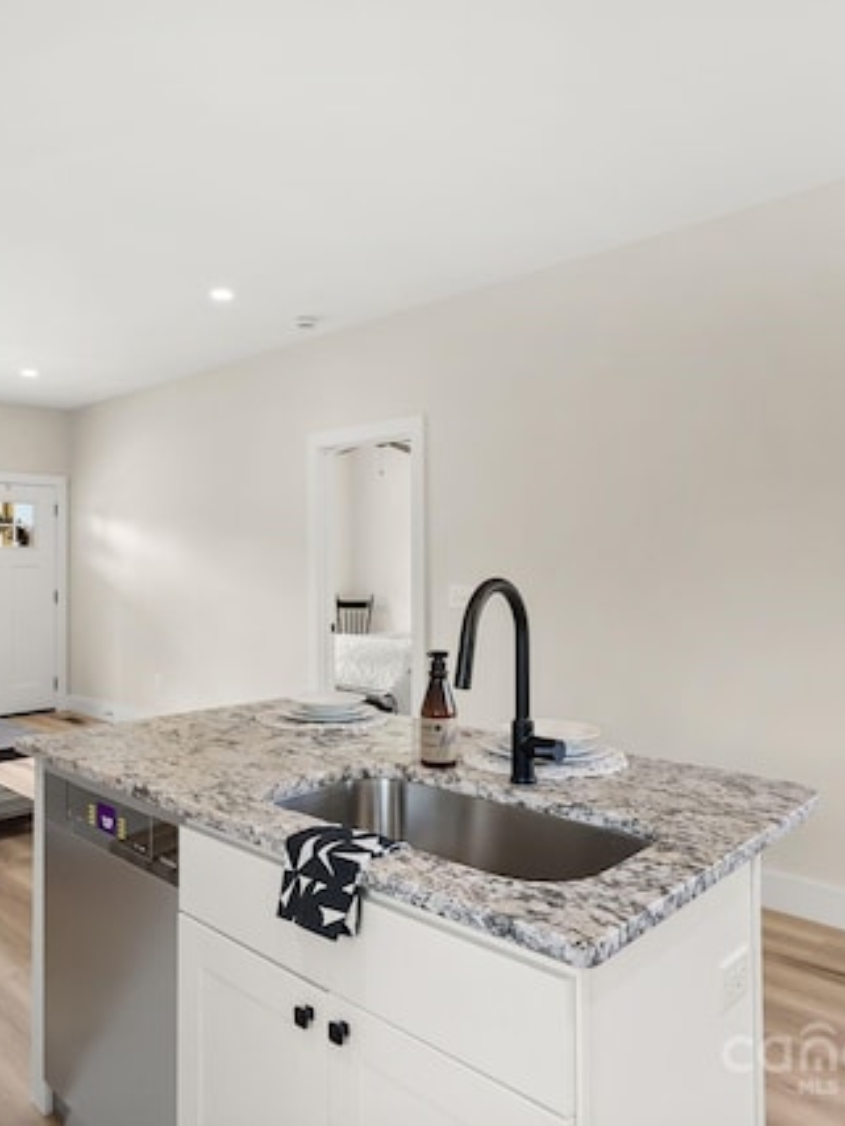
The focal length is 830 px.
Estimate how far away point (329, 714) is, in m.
2.11
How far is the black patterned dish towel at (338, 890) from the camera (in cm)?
117.9
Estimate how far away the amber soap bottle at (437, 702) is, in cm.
184.2
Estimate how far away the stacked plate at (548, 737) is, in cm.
170.3
